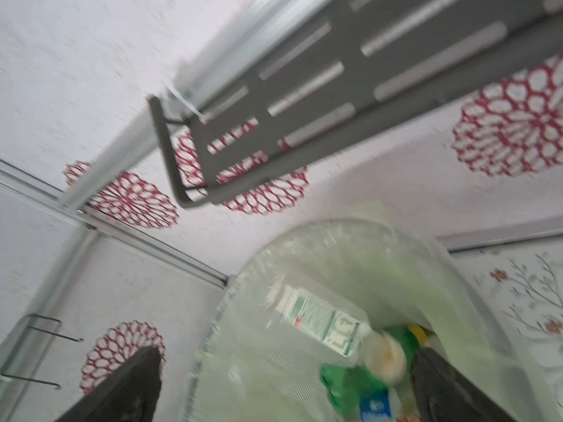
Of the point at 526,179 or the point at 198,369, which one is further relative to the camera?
the point at 526,179

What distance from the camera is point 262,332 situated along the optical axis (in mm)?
299

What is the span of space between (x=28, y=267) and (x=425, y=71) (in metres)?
0.680

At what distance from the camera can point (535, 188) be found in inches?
13.97

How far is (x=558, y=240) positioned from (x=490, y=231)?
0.076 m

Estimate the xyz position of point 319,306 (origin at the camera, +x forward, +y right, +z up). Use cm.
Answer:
(28.7, 4.2, -9.8)

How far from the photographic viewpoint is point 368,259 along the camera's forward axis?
0.751 feet

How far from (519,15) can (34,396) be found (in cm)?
76.2

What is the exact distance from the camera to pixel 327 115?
0.202 meters

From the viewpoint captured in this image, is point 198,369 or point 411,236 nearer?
point 411,236

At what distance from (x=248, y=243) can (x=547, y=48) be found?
0.551 metres

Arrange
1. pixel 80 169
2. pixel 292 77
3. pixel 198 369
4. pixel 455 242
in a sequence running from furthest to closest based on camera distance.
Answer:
pixel 80 169, pixel 455 242, pixel 198 369, pixel 292 77

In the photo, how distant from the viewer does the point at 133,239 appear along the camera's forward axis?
2.090 ft

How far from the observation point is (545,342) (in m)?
0.308

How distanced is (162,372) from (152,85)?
612mm

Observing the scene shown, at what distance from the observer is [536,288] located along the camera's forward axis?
337mm

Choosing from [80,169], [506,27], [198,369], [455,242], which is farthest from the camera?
[80,169]

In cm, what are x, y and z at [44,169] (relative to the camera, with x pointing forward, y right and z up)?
(48.8, -43.2, 7.0)

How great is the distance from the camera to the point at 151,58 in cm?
28.6

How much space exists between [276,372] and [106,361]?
463mm

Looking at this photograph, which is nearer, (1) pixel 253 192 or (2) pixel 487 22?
(2) pixel 487 22

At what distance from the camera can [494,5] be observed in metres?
0.143

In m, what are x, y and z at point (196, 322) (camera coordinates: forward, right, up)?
(0.726, -0.236, -0.289)
